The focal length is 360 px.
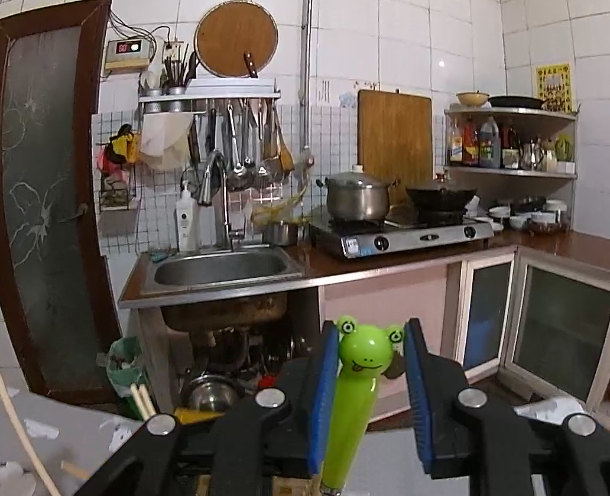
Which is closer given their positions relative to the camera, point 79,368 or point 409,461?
point 409,461

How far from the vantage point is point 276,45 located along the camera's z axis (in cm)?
145.0

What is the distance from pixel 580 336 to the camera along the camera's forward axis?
1.111 metres

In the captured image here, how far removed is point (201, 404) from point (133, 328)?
0.556 meters

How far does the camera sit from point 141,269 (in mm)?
1228

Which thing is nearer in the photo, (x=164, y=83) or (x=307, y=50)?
(x=164, y=83)

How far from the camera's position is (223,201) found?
1463 millimetres

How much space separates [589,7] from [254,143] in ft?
6.295

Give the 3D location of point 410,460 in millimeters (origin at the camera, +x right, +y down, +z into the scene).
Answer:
(119, 267, 384)

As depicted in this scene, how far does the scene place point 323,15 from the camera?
1489 mm

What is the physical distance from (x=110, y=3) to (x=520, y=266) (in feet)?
7.146

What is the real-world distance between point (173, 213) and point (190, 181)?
0.522 ft

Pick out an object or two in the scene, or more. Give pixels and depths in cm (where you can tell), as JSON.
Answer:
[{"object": "sink", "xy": [220, 269], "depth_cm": 122.4}, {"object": "brown door", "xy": [49, 195]}, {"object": "green frog handle", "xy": [353, 408], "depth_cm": 10.9}]

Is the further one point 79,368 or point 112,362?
point 79,368

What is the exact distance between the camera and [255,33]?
140.2cm

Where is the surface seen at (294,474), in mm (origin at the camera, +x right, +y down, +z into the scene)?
(-4, 47, 65)

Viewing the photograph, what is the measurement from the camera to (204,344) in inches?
63.24

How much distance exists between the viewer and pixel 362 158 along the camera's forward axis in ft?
5.523
